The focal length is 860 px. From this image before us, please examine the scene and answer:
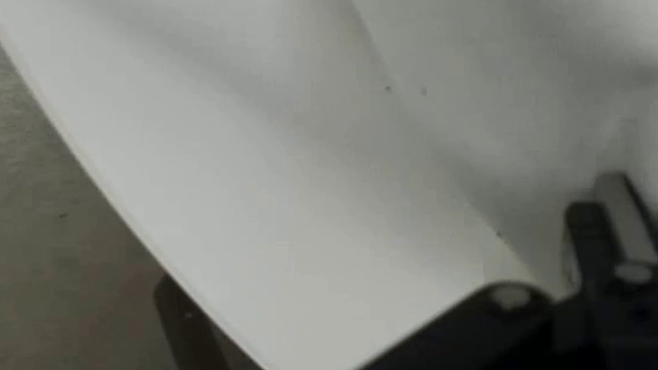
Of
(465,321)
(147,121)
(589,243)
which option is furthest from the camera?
(147,121)

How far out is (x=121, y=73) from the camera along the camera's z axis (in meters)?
0.27

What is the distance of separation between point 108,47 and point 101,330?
857 mm

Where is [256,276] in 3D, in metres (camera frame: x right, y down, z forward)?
(-0.022, 0.030, 0.290)

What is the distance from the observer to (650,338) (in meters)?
0.10

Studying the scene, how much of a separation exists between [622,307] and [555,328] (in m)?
0.01

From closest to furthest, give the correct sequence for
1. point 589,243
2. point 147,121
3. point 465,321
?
point 465,321, point 589,243, point 147,121

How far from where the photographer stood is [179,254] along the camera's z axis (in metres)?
0.29

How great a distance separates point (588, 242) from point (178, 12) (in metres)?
0.16

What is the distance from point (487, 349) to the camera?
0.11 metres

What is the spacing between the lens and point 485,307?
117 millimetres

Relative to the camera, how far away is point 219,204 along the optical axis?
0.926ft

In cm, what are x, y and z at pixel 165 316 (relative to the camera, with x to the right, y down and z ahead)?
(-17.0, 13.9, 97.5)

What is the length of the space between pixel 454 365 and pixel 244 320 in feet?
0.64

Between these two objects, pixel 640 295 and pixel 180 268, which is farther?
pixel 180 268

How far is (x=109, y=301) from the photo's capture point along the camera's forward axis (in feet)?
3.50

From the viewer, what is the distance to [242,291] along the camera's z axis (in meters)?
0.29

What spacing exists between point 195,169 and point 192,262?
0.03 meters

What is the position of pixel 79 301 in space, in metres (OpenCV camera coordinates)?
(-0.278, 0.131, 1.058)

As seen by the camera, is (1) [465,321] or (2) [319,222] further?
(2) [319,222]

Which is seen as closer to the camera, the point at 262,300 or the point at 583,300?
the point at 583,300

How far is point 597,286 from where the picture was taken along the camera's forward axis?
125mm

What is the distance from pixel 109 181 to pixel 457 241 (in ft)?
0.37
